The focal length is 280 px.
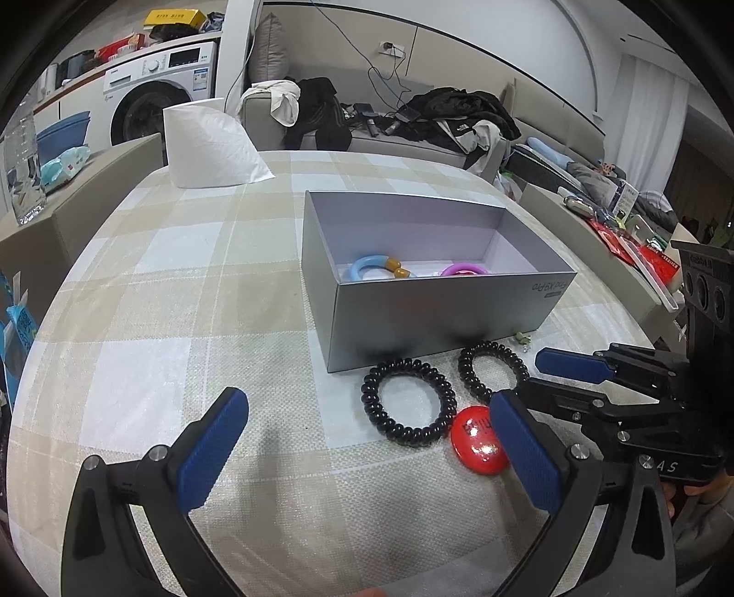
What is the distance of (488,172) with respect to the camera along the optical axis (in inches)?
50.92

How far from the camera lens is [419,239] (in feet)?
0.75

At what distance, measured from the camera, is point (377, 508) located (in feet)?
0.35

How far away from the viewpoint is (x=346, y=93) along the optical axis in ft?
4.19

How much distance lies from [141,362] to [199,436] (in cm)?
10.2

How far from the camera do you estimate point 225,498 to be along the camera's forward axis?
0.309ft

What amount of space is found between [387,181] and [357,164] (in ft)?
0.28

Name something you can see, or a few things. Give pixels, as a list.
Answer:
- pink ring (464, 269)

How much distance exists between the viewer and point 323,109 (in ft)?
3.44

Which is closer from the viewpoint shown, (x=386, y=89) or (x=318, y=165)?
(x=318, y=165)

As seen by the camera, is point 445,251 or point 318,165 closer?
point 445,251

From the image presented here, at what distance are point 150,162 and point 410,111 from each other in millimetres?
1283

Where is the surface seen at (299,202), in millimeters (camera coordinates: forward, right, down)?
(300, -77, -127)

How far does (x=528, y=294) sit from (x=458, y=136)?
1.43 metres

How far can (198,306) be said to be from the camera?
168 mm

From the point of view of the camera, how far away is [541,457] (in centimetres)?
6.4

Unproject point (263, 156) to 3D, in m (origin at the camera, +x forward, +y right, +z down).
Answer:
(0.418, -0.183, -0.276)

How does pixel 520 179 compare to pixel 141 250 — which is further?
pixel 520 179
